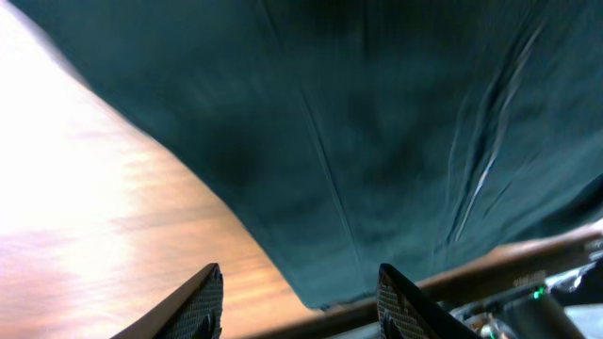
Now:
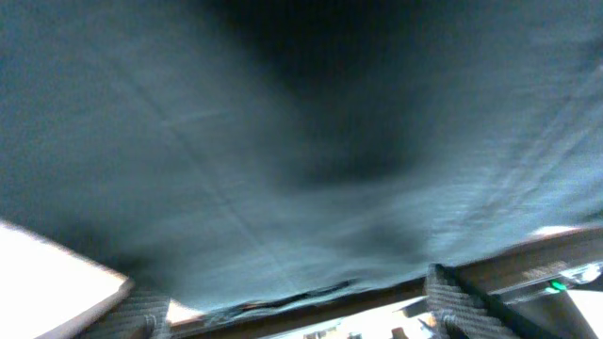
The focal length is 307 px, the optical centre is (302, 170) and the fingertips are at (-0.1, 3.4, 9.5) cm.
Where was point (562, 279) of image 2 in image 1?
[545, 286]
